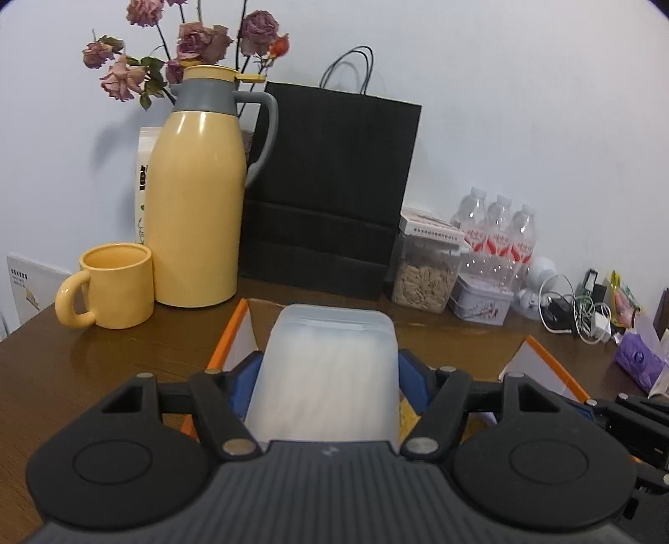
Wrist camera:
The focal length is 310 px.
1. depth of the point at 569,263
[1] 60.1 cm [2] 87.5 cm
[1] 60.1 cm
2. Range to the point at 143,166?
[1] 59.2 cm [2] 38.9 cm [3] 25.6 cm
[2] 38.9 cm
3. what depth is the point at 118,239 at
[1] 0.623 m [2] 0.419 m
[1] 0.623 m
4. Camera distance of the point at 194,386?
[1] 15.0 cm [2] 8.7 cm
[2] 8.7 cm
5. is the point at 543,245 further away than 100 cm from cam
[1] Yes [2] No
[2] No
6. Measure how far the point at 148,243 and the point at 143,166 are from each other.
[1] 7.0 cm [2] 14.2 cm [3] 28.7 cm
[2] 14.2 cm
